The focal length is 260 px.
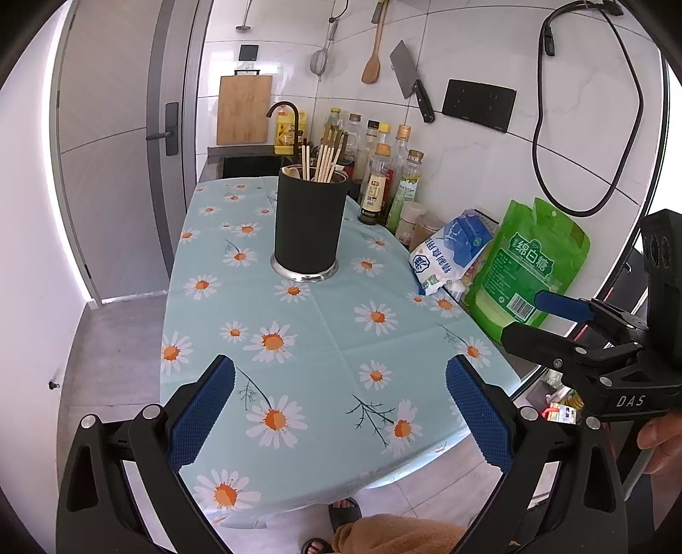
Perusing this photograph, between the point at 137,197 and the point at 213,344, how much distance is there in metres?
1.31

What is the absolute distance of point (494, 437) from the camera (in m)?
0.07

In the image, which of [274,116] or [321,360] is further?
[274,116]

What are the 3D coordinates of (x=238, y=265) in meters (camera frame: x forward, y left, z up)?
(0.429, 0.180, 0.034)

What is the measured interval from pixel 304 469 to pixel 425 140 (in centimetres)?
65.2

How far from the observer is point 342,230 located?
0.58 metres

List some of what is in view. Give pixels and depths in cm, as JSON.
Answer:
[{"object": "black holder", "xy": [308, 225], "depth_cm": 37.1}, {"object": "daisy tablecloth", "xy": [323, 341], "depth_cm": 33.3}, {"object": "chopsticks", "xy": [325, 162], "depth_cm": 40.3}]

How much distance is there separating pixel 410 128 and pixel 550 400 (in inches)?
65.66

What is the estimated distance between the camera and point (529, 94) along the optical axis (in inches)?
10.49

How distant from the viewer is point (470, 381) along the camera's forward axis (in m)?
0.09

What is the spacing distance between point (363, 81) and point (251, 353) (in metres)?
0.87

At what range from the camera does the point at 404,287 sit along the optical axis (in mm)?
453

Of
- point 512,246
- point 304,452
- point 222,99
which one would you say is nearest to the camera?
point 304,452

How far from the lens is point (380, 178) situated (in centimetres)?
56.9

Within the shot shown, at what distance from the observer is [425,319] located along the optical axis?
39.5 cm

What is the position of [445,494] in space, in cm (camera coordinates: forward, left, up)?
(84.0, -46.7, -95.3)

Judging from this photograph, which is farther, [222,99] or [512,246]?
[222,99]

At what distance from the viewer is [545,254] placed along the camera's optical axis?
0.30 metres
